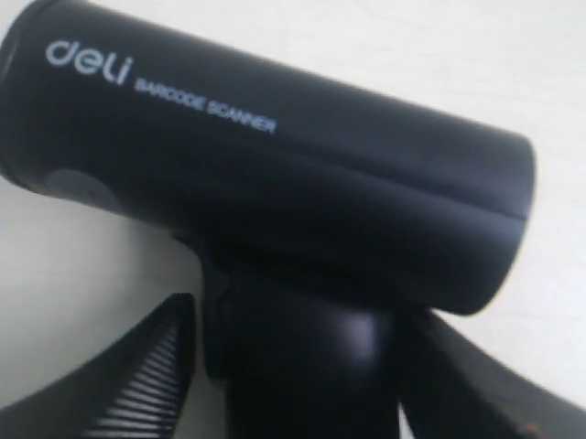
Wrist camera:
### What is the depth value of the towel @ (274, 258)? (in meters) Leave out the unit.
Not found

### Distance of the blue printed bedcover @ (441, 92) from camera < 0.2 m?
No blue printed bedcover visible

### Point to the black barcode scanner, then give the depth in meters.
(276, 175), 0.085 m

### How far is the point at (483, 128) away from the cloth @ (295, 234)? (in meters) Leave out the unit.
Not visible

